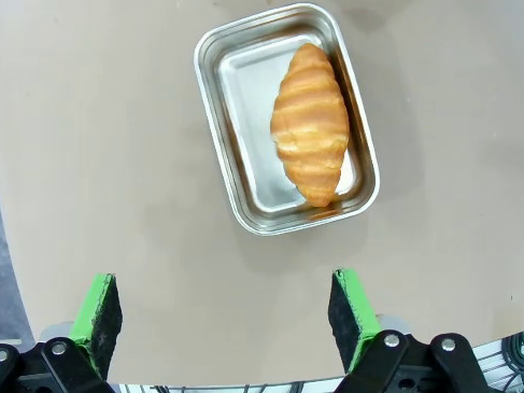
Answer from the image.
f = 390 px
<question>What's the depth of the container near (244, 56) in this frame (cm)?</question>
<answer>37 cm</answer>
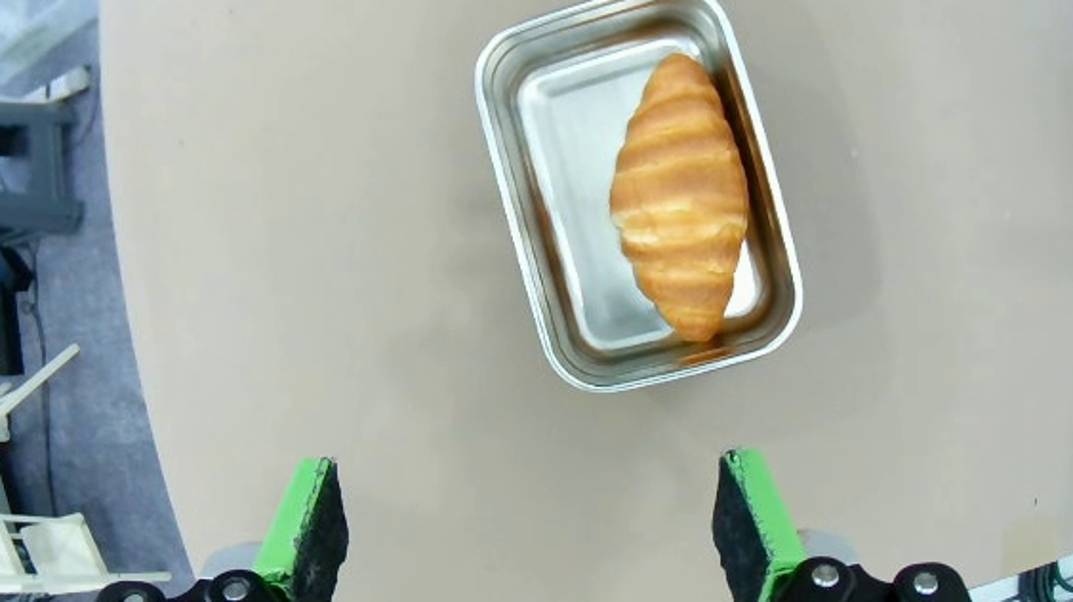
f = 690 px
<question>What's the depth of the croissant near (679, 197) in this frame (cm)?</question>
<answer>32 cm</answer>
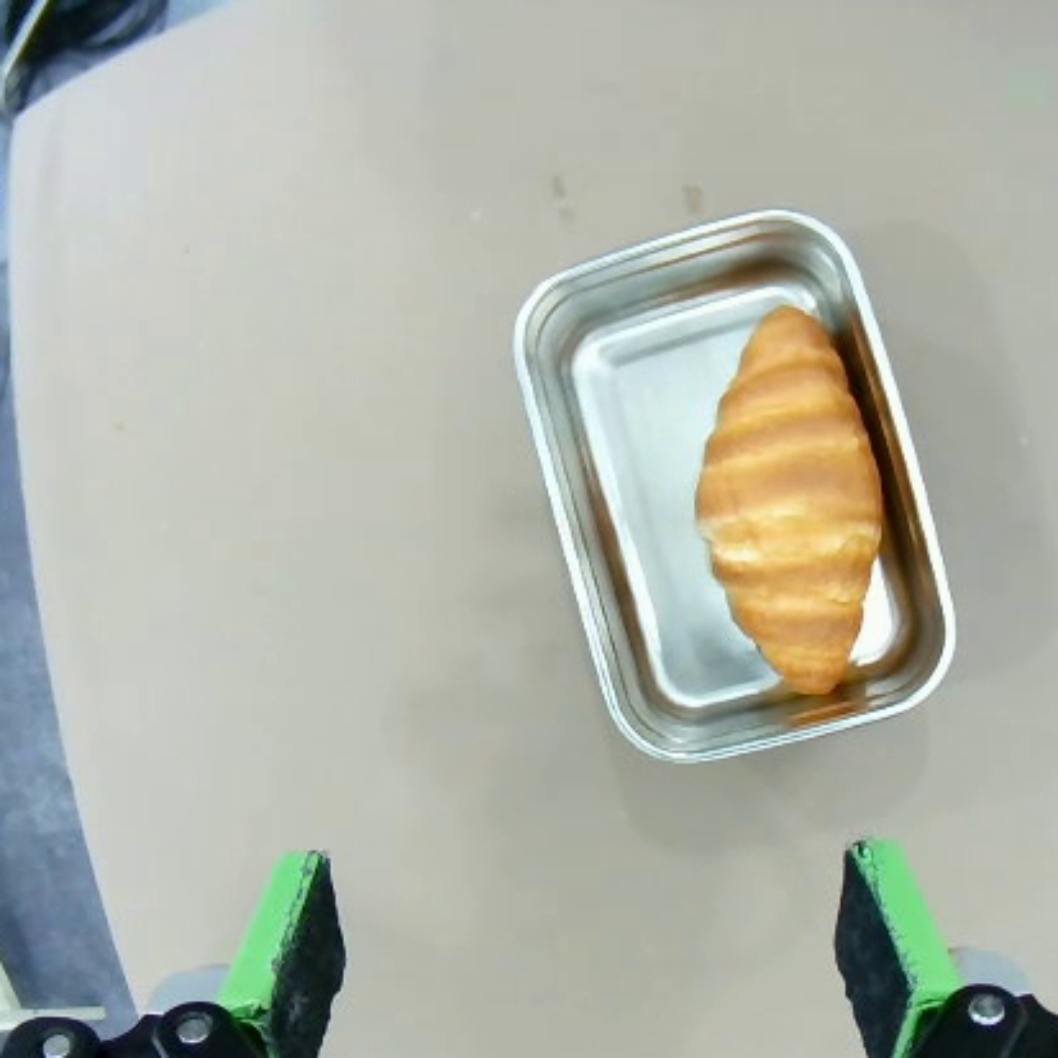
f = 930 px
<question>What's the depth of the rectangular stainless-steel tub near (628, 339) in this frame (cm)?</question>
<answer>37 cm</answer>
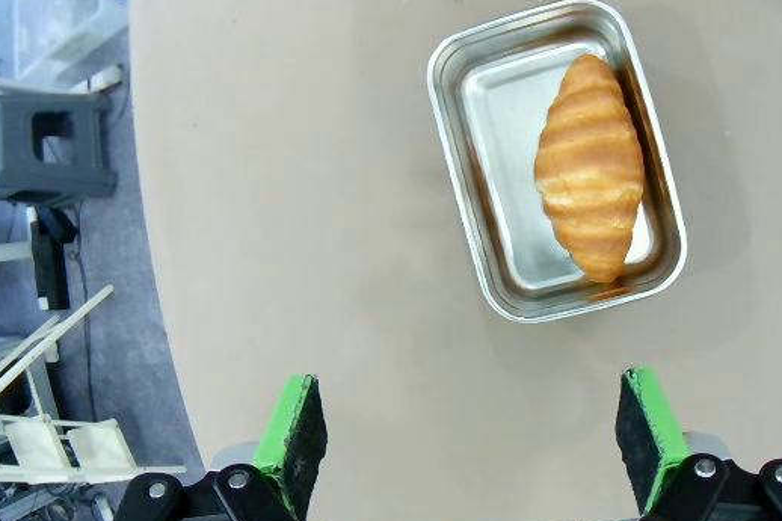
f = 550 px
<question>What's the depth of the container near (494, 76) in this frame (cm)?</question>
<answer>37 cm</answer>
